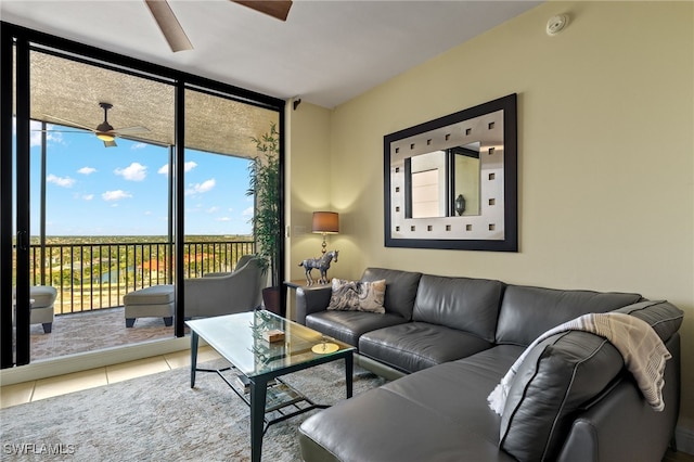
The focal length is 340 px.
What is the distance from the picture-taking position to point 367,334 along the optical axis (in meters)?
2.41

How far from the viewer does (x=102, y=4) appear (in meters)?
2.31

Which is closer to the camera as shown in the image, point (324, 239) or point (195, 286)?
point (195, 286)

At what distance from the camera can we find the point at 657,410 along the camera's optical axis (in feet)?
3.67

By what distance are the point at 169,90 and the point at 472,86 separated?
9.49ft

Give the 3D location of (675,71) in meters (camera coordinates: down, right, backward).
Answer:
(-0.87, 1.78, -1.82)

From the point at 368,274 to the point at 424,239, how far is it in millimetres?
670

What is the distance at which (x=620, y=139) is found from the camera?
2.01 m

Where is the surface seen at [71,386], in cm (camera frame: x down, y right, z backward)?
(116, -206, -251)

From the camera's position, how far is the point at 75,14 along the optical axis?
241cm

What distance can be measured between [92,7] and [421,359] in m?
3.22

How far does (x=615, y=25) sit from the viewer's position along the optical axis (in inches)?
80.0

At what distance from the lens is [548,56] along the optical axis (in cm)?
232

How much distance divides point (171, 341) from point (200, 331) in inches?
48.7

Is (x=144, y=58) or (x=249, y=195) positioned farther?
(x=249, y=195)

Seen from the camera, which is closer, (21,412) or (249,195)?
(21,412)

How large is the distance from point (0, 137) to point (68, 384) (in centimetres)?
193

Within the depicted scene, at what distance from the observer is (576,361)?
3.00 ft

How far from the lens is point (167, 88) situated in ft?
11.1

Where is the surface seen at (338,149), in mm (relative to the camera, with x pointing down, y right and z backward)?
(-1024, -102, -4207)

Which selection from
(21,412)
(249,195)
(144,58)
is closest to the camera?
(21,412)

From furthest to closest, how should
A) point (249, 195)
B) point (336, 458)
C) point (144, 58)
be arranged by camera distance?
point (249, 195) > point (144, 58) > point (336, 458)

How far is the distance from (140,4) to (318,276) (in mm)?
2957
